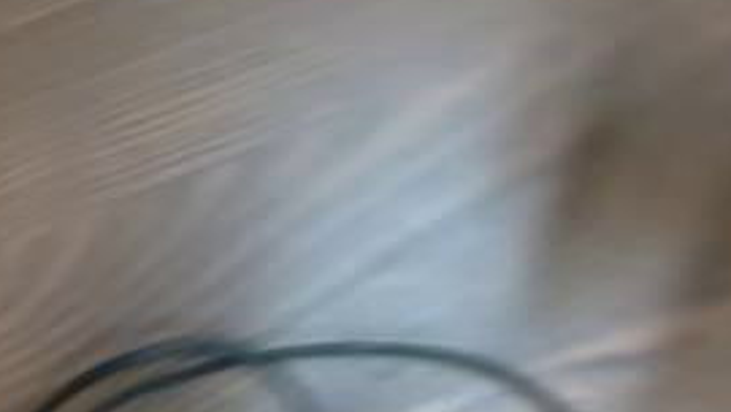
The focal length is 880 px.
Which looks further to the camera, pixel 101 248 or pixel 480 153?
pixel 480 153

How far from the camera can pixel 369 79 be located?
37.2 cm

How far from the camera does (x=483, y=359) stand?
353 millimetres

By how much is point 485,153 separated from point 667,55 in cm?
9.0

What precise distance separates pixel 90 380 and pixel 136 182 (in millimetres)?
81

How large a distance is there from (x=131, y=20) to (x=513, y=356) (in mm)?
210

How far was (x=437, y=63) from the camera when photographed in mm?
376

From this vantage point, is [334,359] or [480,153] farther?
[480,153]

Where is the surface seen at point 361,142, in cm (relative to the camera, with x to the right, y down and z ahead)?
(-0.3, -2.6, 36.6)

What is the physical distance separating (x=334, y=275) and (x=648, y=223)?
129 millimetres

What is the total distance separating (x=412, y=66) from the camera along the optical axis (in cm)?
37.5

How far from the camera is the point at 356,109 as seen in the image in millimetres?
369

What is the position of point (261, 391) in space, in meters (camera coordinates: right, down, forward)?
(-0.041, 0.072, 0.343)

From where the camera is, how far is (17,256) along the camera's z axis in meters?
0.34

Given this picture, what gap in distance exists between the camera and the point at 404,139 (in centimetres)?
36.8

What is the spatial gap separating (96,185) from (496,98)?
170 millimetres

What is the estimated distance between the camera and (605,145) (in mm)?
376

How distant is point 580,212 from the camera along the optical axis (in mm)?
369

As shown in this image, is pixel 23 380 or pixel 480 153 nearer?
pixel 23 380

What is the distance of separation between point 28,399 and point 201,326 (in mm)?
73

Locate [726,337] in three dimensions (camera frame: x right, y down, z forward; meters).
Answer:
(0.141, 0.052, 0.365)
